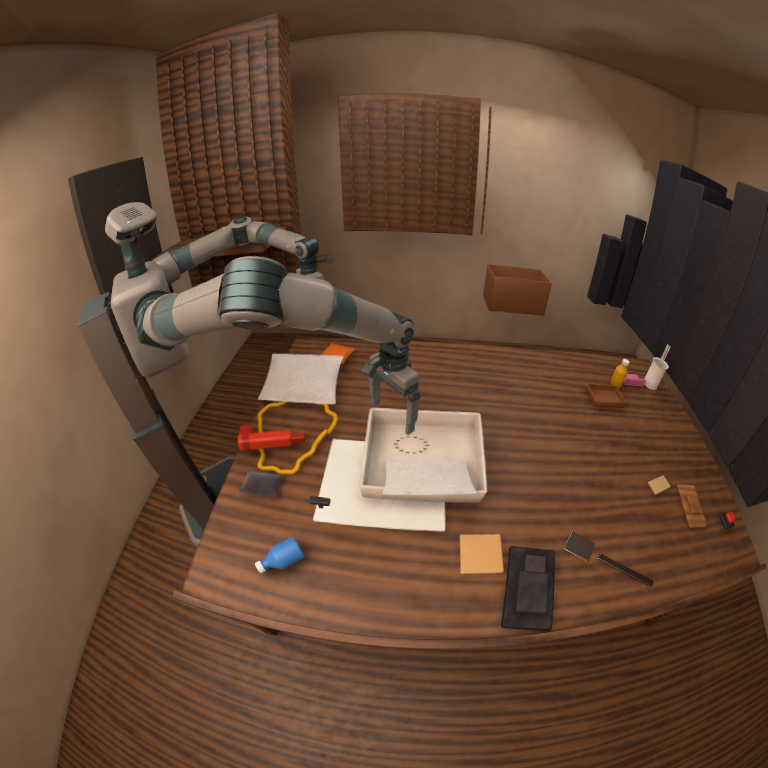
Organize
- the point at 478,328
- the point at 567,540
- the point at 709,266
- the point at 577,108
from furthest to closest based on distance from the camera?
the point at 478,328 → the point at 577,108 → the point at 709,266 → the point at 567,540

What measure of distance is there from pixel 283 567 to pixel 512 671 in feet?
3.840

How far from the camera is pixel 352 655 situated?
3.752ft

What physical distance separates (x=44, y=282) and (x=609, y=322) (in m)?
4.099

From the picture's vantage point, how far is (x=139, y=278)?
0.748 meters

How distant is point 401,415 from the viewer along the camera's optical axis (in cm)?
109.4

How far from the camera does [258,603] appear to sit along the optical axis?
71.1 cm

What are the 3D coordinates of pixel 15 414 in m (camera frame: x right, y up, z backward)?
(-1.546, -0.128, -0.809)

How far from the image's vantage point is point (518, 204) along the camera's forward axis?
2208 mm

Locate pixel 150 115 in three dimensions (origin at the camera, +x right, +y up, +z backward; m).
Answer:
(-1.425, 1.638, -1.249)

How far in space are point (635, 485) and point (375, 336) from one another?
1.060 m

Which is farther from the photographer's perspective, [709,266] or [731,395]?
[709,266]

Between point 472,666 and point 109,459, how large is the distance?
209.2 cm

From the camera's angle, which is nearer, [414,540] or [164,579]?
[414,540]

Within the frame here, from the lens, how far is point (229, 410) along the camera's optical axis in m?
2.346

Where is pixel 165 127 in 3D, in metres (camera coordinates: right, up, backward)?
(-1.112, 1.305, -1.118)

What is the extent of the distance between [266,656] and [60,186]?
2351mm

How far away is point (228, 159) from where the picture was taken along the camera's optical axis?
1.263m

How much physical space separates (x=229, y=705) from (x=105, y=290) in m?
1.862

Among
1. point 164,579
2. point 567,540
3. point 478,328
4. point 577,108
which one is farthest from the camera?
point 478,328

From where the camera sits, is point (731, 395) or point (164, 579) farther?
point (164, 579)

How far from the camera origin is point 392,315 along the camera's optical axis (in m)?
0.671

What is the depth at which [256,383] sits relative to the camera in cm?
258.6
